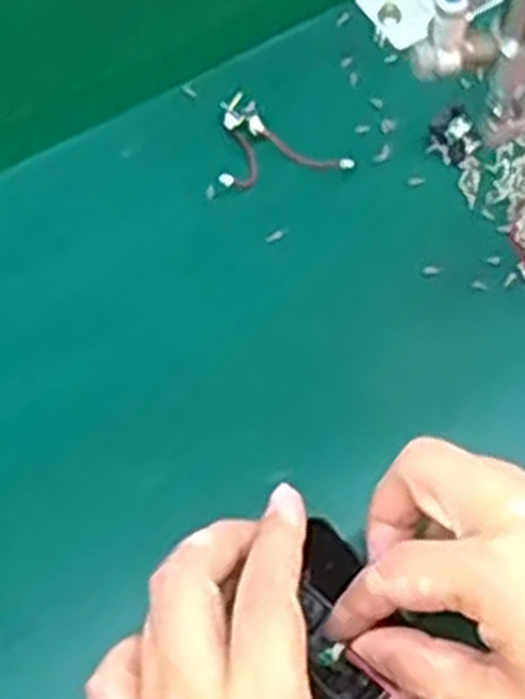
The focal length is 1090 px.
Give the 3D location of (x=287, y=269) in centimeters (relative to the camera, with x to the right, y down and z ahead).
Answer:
(1.2, -3.6, 50.1)

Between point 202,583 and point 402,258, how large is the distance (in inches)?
7.71

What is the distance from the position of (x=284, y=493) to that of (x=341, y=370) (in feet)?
0.359

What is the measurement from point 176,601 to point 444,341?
0.191m

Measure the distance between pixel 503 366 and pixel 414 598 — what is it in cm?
16.1

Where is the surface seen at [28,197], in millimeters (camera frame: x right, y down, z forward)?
(-106, -68, 521)

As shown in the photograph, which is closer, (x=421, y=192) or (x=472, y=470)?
(x=472, y=470)

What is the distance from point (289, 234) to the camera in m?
0.505

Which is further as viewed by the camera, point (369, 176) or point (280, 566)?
point (369, 176)

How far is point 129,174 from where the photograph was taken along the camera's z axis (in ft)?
1.720

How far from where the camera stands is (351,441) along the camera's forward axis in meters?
0.488

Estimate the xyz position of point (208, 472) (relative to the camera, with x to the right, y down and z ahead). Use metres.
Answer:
(-0.024, 0.054, 0.479)

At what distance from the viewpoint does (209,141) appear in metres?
0.524

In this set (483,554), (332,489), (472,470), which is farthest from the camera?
(332,489)

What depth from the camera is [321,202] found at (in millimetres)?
510

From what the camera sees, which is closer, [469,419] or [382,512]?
[382,512]

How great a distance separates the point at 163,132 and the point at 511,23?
0.259 m

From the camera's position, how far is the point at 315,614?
1.355 feet

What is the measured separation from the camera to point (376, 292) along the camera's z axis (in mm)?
496

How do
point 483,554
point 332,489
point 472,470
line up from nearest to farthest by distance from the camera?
point 483,554 < point 472,470 < point 332,489

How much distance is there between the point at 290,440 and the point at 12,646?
14.7cm

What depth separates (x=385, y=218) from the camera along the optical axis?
0.506 m

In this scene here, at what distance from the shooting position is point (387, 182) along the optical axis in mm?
514
